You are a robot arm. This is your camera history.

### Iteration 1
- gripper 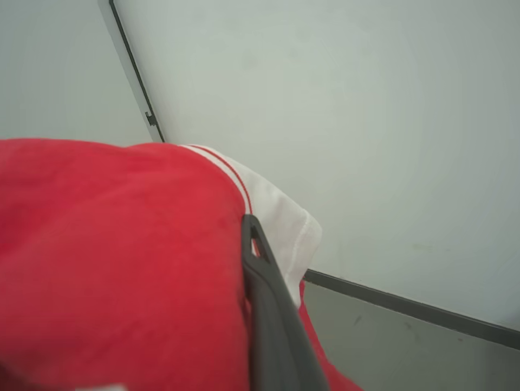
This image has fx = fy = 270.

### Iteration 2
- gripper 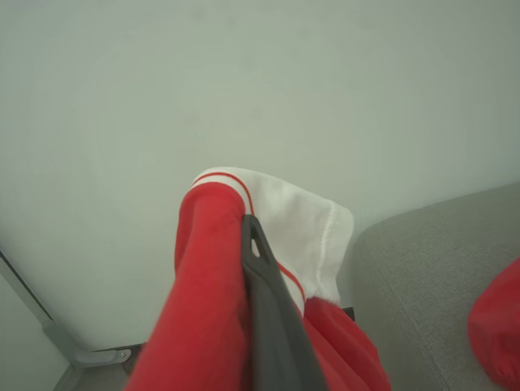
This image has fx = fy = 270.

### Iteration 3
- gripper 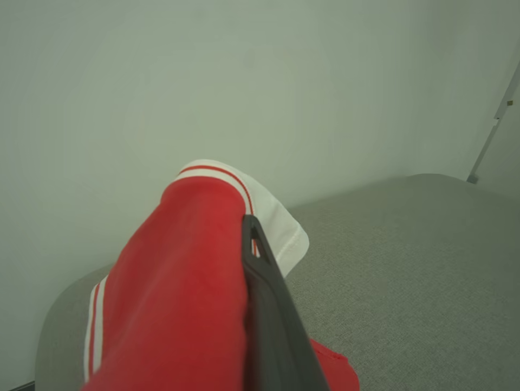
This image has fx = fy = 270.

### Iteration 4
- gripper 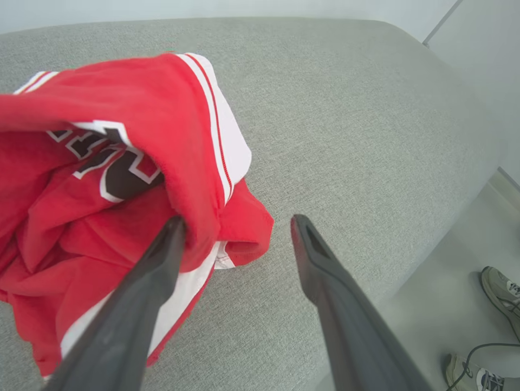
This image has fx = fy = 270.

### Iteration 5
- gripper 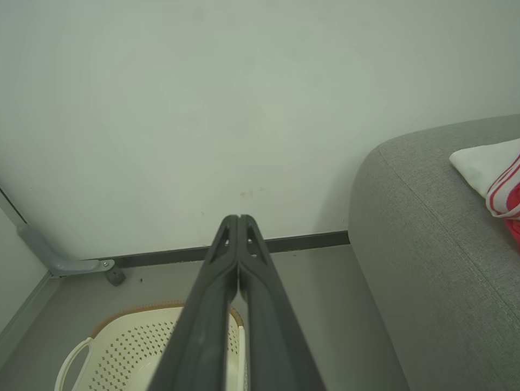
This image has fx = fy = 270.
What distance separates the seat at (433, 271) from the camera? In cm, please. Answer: 29.0
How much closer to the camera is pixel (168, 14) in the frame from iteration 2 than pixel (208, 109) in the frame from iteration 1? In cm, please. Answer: 22.4
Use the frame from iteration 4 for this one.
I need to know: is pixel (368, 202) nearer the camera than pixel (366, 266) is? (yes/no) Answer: No.
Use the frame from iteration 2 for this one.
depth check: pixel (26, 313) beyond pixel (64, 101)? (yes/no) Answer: Yes.
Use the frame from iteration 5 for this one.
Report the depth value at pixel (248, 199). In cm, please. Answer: 66.5
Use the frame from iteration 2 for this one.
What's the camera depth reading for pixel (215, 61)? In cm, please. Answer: 47.3
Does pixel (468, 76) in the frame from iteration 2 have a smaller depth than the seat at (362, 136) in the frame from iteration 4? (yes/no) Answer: No.
